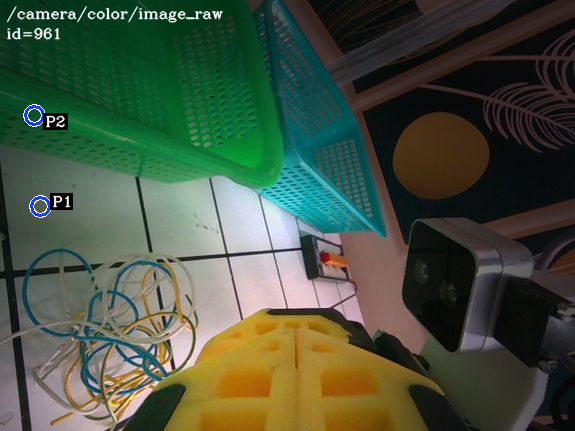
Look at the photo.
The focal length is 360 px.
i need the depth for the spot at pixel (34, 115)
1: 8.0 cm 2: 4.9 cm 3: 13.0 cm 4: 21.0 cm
3: 13.0 cm
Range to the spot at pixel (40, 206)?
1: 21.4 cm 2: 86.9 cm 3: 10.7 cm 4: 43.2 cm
1: 21.4 cm
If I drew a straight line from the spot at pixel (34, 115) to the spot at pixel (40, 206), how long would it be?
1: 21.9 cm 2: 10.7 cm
2: 10.7 cm
